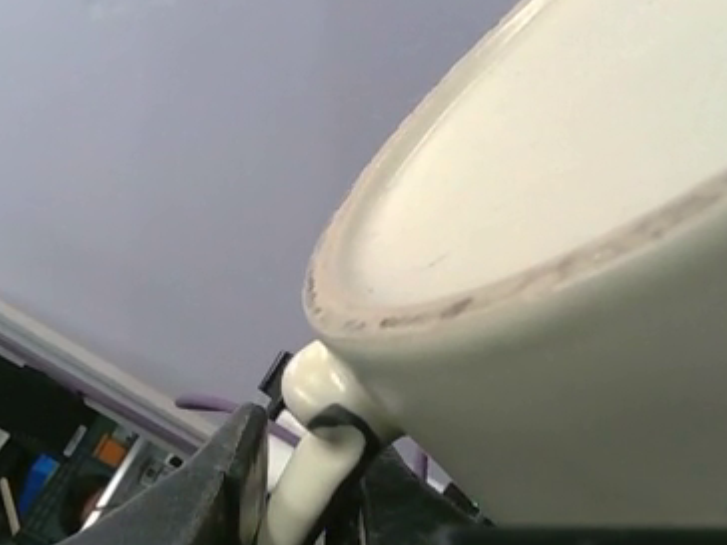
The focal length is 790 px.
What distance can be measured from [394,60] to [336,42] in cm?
6.1

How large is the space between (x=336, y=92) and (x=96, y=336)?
0.407 meters

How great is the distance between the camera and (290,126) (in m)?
0.835

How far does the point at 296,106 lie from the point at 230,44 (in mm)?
90

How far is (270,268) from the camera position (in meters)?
0.891

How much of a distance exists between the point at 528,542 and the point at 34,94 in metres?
0.893

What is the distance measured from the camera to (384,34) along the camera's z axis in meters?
0.801

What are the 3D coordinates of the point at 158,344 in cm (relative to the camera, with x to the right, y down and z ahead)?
(-24.5, 8.6, 93.1)

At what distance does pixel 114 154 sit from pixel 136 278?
0.143m

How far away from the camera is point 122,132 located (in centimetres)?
84.4

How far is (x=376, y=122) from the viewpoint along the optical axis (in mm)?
831

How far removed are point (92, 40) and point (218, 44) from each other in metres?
0.131

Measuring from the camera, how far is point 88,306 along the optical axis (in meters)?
0.918

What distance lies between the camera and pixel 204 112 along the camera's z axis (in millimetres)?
834

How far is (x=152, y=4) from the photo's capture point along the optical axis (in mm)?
799

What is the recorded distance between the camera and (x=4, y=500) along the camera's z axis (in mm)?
3106

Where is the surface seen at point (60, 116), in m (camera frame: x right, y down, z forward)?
(-0.323, -0.166, 0.840)

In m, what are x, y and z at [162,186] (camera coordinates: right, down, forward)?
(-0.220, -0.093, 0.863)
